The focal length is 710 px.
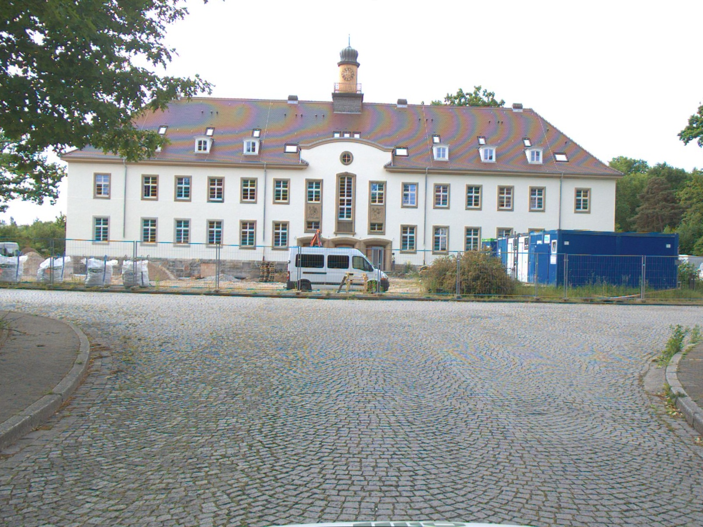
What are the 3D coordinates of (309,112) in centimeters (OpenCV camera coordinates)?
(-423, -1441, 7119)

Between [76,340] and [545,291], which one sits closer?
[76,340]

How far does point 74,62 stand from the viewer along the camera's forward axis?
10433 millimetres

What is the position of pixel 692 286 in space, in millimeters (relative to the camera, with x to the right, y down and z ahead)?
(16191, 1047, 33261)

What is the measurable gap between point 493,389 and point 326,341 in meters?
5.10

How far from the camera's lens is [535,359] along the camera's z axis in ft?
37.5

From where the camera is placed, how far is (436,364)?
10301 millimetres

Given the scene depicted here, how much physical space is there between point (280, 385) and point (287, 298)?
694 inches

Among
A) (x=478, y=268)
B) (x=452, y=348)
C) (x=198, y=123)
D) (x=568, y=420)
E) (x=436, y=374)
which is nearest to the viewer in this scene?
(x=568, y=420)

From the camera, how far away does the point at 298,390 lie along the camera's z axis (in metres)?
8.23

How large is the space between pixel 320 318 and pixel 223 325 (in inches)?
114

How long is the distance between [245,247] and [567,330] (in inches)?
1991

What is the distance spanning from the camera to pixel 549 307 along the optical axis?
24.9m

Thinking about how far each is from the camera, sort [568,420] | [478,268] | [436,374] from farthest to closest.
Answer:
1. [478,268]
2. [436,374]
3. [568,420]

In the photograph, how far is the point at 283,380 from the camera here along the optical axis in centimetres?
893

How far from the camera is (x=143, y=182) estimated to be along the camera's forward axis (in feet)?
213

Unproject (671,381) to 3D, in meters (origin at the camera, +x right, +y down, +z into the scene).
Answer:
(4.25, 1.50, 9.30)

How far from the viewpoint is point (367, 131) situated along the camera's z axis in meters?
68.8

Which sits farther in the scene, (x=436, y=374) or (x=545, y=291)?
(x=545, y=291)

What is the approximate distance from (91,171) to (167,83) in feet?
187

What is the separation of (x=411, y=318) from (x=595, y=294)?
15.2 meters

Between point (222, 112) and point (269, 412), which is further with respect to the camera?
point (222, 112)

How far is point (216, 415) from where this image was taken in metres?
7.11
